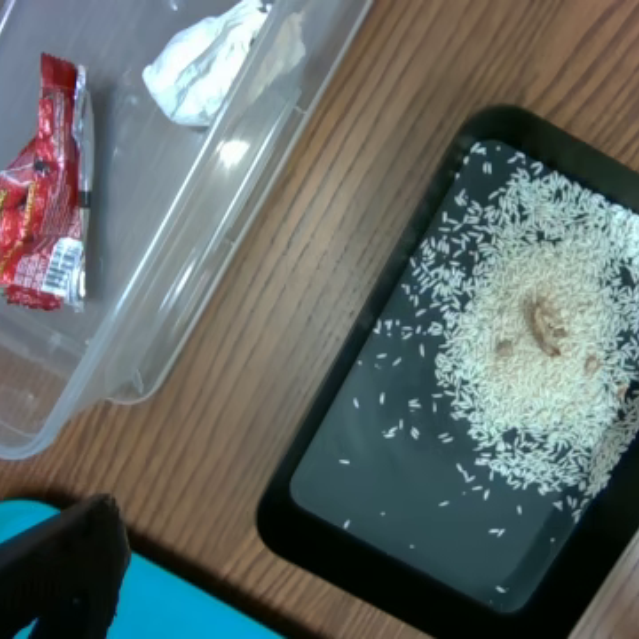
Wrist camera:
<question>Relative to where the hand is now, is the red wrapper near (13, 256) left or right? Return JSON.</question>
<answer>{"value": "left"}</answer>
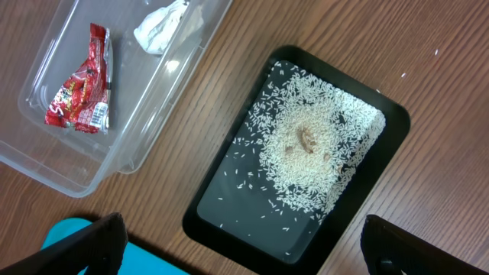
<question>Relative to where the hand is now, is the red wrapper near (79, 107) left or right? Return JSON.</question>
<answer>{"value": "left"}</answer>
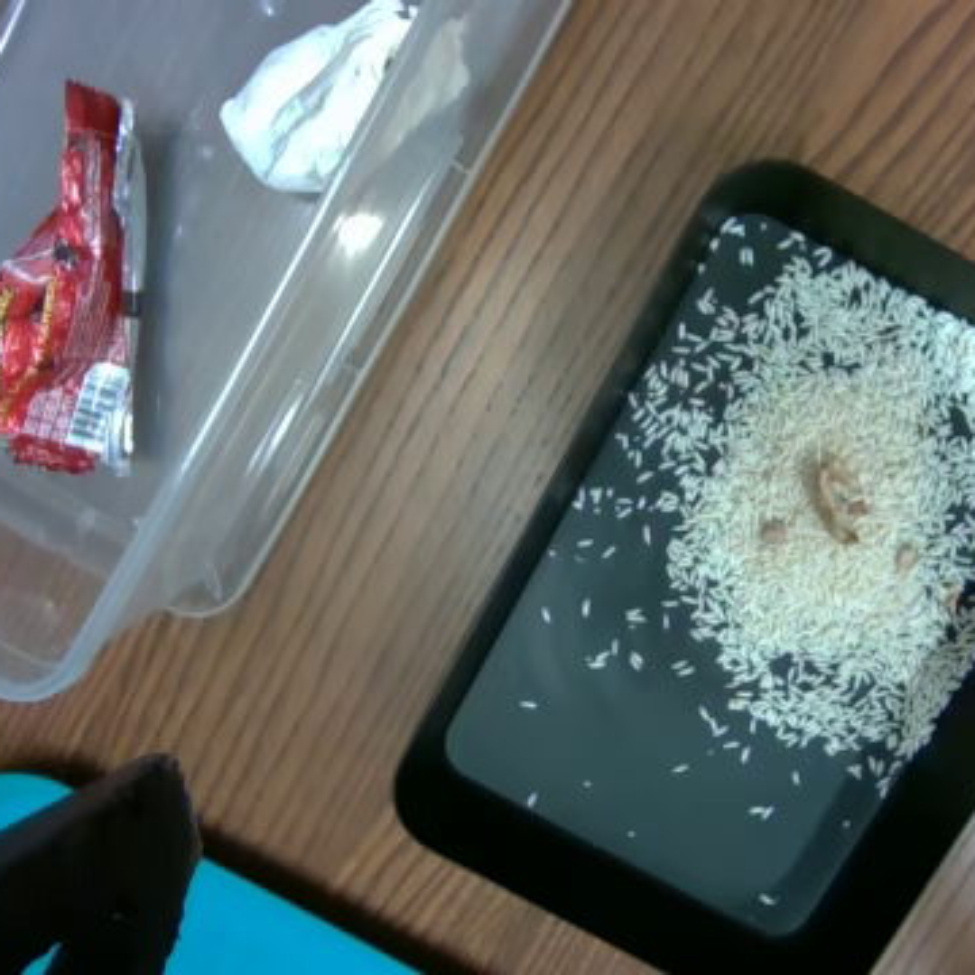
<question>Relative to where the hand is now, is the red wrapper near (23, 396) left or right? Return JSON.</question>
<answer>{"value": "left"}</answer>
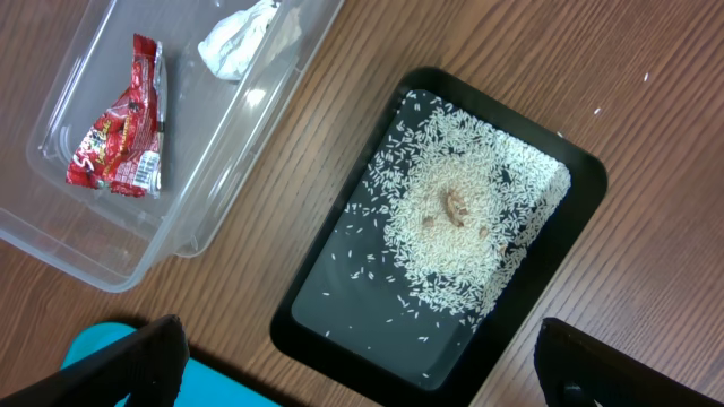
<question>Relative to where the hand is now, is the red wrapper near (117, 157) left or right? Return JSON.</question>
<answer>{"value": "left"}</answer>
